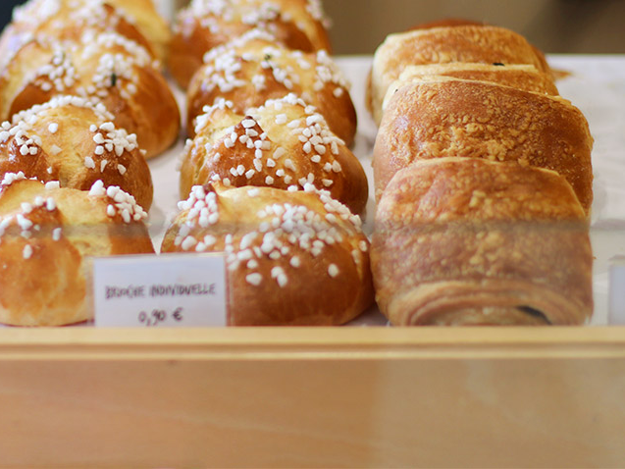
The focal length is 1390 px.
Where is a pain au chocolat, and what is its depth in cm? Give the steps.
Position in the image: (482, 246)
Opposite edges: (374, 234), (591, 256)
Size in the image = √((591 - 374)² + (256 - 234)²) = 218 px
Physical size ≈ 9.0 cm
Distance from the camera = focal length × physical size / size in the image = 1390 × 9.0 / 218 = 57.4 cm
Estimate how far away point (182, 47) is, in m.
0.973
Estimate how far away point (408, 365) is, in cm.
53.1
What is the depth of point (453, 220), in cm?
57.4
